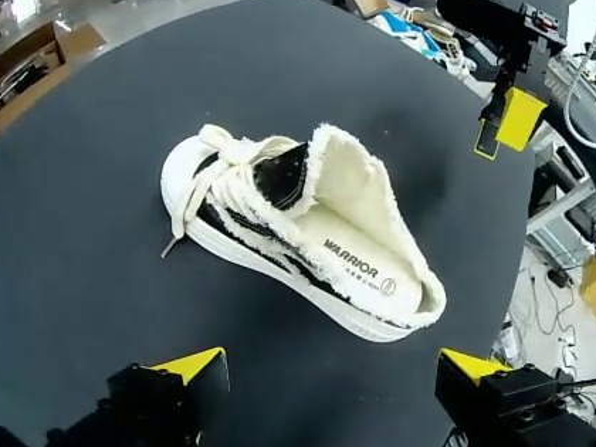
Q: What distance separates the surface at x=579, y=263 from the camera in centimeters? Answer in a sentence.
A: The picture puts the surface at x=579, y=263 at a depth of 116.5 cm.
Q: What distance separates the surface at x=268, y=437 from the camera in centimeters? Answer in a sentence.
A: The picture puts the surface at x=268, y=437 at a depth of 18.5 cm.
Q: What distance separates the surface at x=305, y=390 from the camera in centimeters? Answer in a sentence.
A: The picture puts the surface at x=305, y=390 at a depth of 20.8 cm.
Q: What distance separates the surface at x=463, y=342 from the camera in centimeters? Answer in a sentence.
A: The picture puts the surface at x=463, y=342 at a depth of 24.6 cm.
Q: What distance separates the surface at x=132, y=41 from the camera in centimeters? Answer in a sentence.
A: The picture puts the surface at x=132, y=41 at a depth of 39.0 cm.
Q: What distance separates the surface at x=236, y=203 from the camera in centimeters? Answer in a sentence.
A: The picture puts the surface at x=236, y=203 at a depth of 19.1 cm.
